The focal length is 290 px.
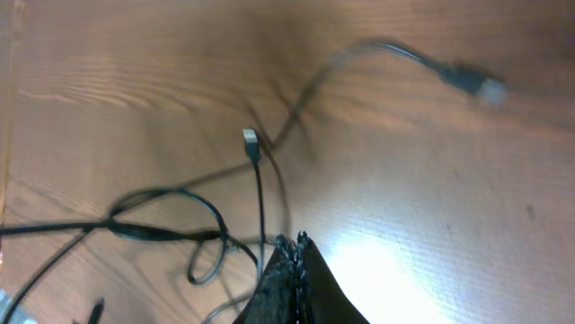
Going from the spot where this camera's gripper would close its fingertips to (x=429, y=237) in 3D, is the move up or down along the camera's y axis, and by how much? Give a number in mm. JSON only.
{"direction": "down", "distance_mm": 24}

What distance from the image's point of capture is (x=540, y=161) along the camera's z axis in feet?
0.631

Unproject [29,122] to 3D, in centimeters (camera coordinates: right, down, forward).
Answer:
(-53.8, -8.0, 60.8)

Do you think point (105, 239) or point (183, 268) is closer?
point (183, 268)

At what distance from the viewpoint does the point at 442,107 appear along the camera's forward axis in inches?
8.73

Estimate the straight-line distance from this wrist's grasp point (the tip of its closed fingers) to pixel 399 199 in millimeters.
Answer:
170

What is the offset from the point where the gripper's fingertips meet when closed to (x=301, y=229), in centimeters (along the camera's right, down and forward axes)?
(1.6, 3.1, 18.7)

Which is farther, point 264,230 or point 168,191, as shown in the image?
point 168,191

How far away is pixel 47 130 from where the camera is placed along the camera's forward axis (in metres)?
0.565

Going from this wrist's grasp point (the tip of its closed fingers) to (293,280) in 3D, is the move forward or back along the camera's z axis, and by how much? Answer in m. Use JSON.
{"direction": "back", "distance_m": 0.022}

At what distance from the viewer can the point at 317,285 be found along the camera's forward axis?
67mm

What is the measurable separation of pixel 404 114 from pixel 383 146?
0.100 ft

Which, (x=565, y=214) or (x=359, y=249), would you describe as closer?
(x=565, y=214)

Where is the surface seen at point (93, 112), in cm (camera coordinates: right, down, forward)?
(-31.5, -7.9, 47.7)

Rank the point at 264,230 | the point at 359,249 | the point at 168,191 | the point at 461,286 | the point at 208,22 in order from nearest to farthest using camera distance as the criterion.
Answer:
the point at 461,286 → the point at 359,249 → the point at 264,230 → the point at 208,22 → the point at 168,191

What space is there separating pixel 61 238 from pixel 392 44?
24.54 inches

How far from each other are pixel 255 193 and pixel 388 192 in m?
0.135

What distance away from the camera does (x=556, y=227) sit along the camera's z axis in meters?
0.188

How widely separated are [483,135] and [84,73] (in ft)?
1.899

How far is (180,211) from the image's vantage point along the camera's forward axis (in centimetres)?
36.8

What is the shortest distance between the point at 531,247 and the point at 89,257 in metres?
0.577

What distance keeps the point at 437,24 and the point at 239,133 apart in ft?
0.684

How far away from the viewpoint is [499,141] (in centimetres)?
20.3

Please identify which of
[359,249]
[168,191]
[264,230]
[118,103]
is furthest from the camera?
[118,103]

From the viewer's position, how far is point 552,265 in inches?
7.42

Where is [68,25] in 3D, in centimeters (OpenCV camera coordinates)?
(-39.5, -24.6, 52.7)

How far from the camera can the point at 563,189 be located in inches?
7.34
